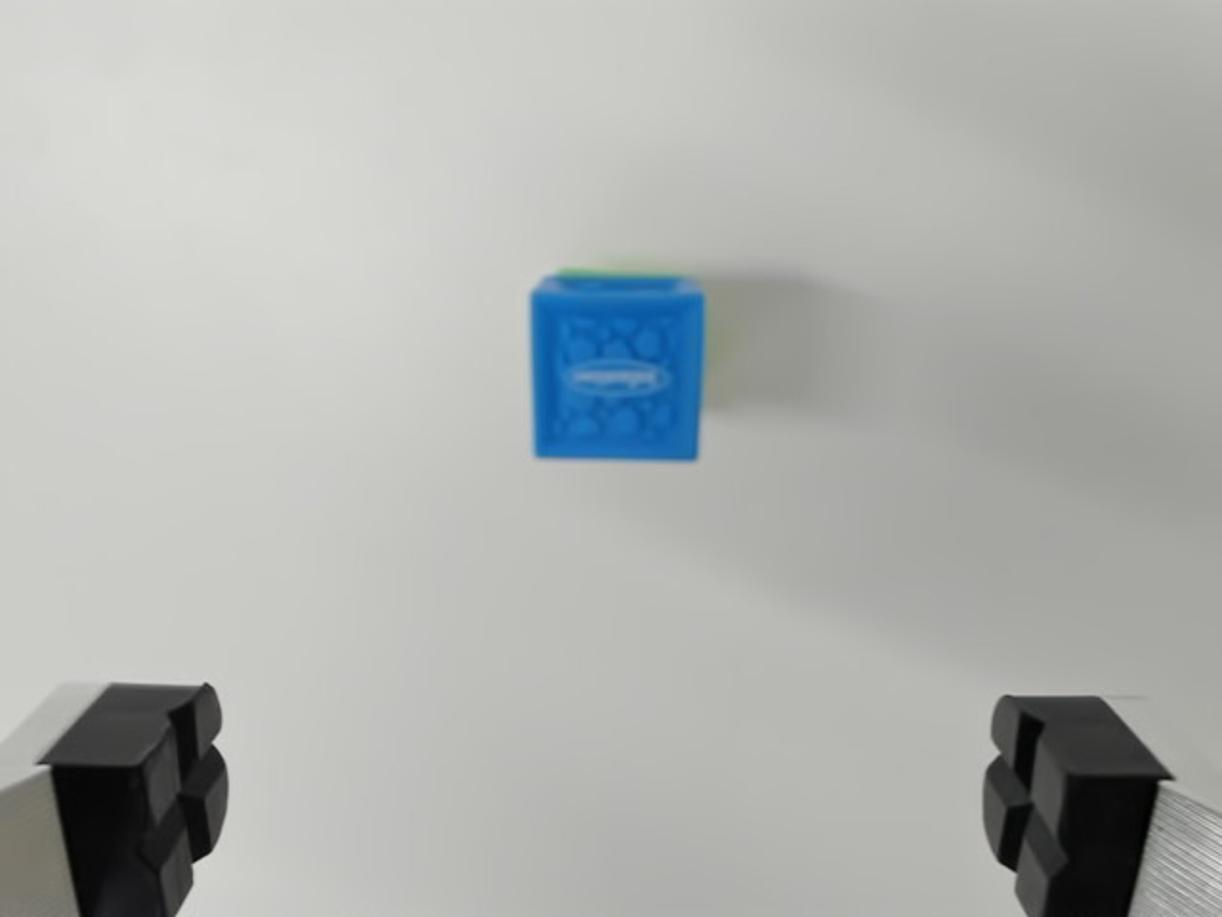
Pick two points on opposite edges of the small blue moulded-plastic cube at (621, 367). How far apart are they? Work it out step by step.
Actual span ~ 5.2 cm
Opposite edges: (533, 367), (701, 367)
Span in pixels = 701 - 533 = 168 px
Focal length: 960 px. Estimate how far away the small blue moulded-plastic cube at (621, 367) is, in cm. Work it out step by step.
Depth = focal length * actual span / span in pixels = 960 * 5.2 / 168 = 29.7 cm
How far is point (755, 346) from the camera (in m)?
0.401
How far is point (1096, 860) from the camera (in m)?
0.091
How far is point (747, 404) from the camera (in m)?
0.408
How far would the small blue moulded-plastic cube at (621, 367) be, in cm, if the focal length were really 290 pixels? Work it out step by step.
Depth = focal length * actual span / span in pixels = 290 * 5.2 / 168 = 9.0 cm
